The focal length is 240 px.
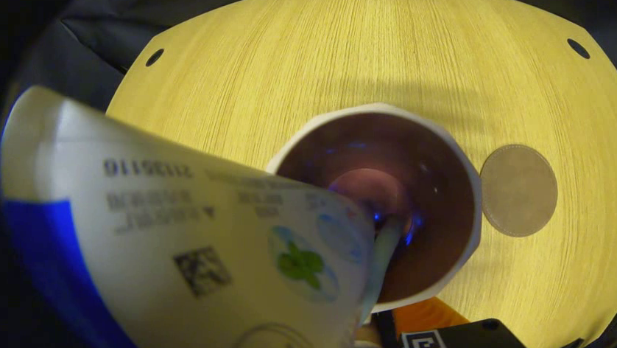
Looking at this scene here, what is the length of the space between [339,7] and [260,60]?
15.0 centimetres

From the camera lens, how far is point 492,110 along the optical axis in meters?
0.201

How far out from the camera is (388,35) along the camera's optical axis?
9.58 inches

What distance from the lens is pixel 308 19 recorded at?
0.896 ft

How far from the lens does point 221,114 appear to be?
283mm

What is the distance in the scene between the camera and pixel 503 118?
196mm

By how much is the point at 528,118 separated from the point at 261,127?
33.0 cm

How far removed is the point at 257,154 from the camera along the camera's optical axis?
26.6 centimetres

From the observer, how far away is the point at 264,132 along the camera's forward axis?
26.6cm

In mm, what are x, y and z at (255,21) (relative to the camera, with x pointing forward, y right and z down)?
(293, -101, -270)

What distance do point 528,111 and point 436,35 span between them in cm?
16.8

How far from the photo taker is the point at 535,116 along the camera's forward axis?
0.182 metres

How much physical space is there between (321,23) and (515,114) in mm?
291

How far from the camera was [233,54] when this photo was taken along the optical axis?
11.43 inches

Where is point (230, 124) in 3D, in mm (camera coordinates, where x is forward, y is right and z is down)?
(279, -100, -69)

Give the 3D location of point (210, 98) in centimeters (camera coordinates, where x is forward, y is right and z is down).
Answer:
(29.0, -13.9, -11.5)

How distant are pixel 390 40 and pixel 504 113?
0.580 ft
